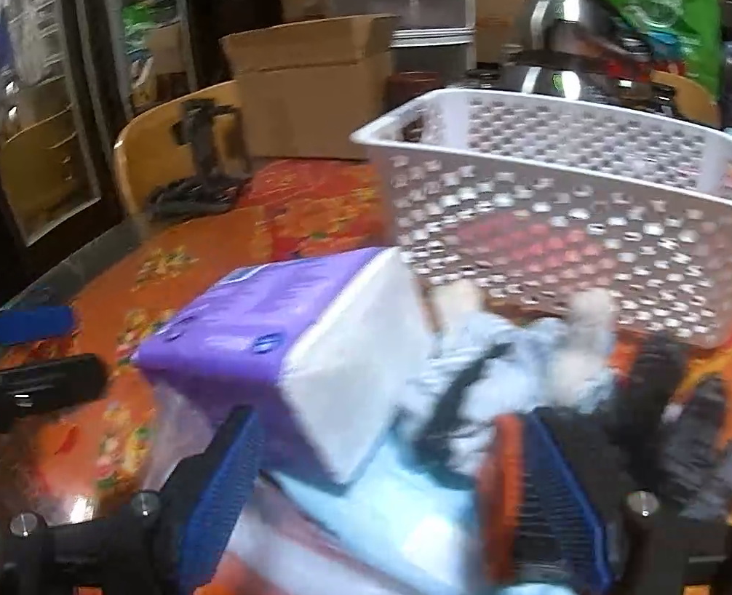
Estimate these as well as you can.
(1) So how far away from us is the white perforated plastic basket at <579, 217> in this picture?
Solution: Approximately 236 mm.
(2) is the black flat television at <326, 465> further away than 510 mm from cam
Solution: This image doesn't seem to have a black flat television in it.
